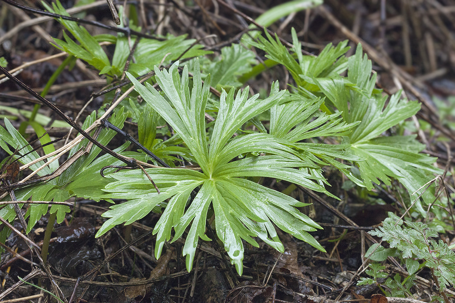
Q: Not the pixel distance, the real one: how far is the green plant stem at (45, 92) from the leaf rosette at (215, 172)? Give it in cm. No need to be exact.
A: 14 centimeters
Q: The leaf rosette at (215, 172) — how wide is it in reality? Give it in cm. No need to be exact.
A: 11 centimeters
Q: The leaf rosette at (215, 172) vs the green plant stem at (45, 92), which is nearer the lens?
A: the leaf rosette
